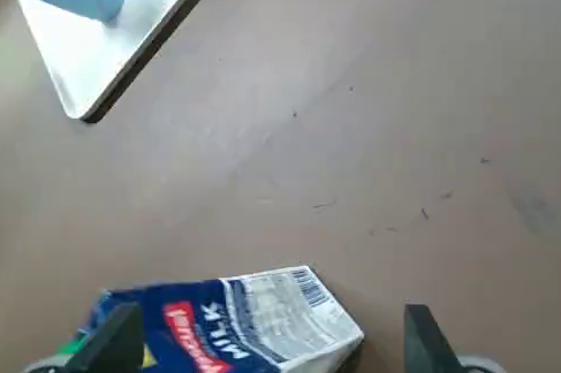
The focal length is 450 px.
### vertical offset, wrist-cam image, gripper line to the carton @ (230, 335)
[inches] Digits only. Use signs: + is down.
2.1

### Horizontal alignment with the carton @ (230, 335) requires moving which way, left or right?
left

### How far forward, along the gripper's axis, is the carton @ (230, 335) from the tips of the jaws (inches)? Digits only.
3.1

